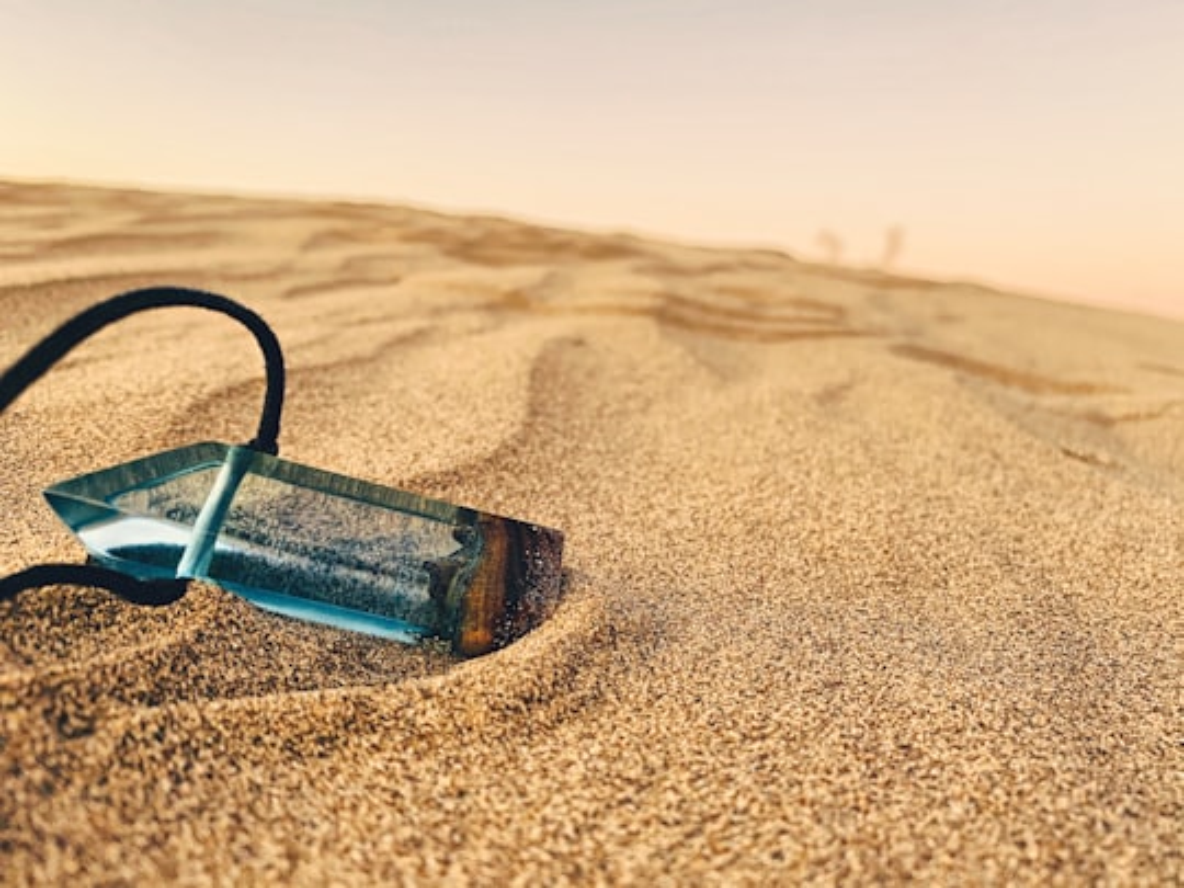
- Let me know the depth of the brown resin section.
- Its depth is about 0.123 m.
- How far away from the viewer does the glass pendant seen at (x=319, y=544) sit?
- Looks like 0.117 m.
- Is it more than 0.083 m from the camera to the point at (x=810, y=731)?
- yes
